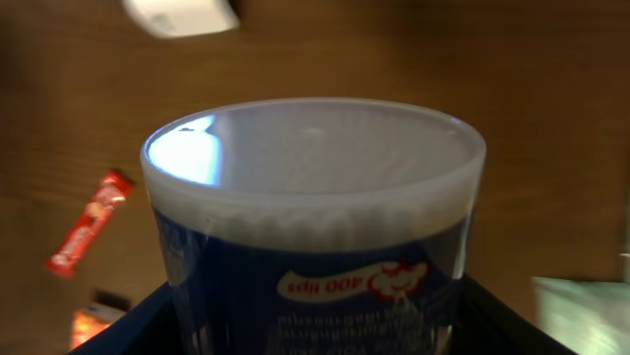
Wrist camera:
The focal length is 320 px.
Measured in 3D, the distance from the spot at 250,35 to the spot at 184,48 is 7.7 cm.
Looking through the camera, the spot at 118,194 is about 38.4 cm away.
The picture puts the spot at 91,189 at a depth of 38.8 cm.
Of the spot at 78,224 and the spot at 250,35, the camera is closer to the spot at 250,35.
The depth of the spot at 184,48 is 35.4 cm.
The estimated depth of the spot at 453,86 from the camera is 32.5 cm.
